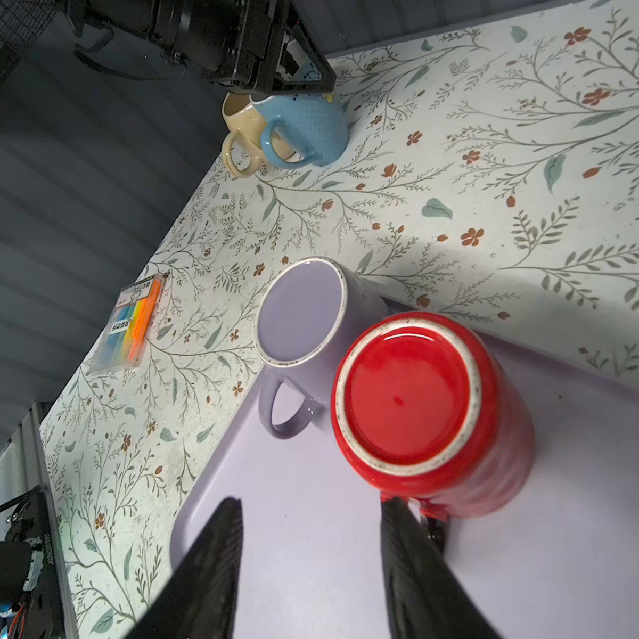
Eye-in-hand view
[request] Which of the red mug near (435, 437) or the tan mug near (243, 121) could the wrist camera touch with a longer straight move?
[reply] the tan mug
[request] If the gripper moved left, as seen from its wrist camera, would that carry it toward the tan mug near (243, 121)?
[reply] yes
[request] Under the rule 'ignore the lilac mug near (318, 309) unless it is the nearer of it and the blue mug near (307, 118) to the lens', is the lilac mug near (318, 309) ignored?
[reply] no
